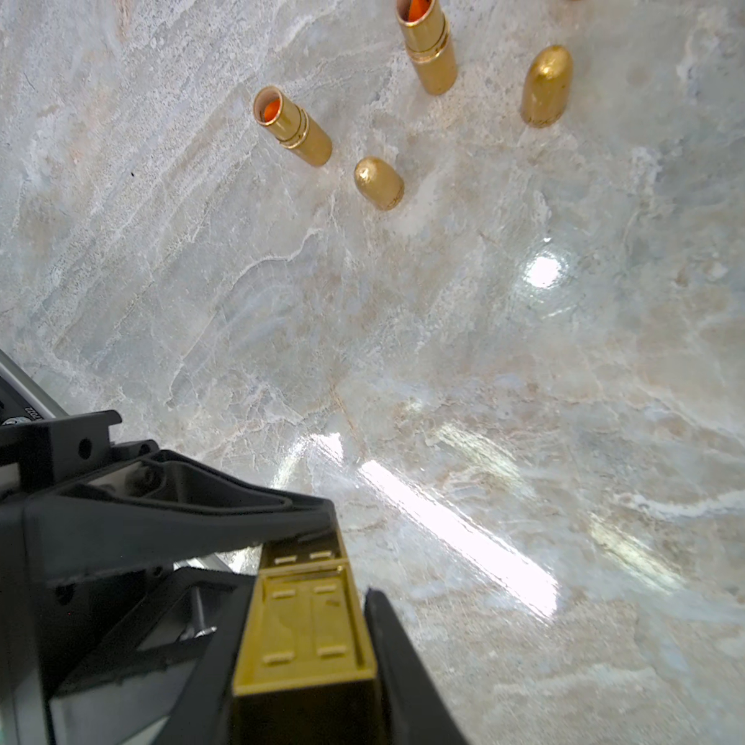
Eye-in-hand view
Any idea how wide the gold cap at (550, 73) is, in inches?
The gold cap at (550, 73): about 0.7in.

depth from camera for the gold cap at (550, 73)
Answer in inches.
6.5in from the camera.

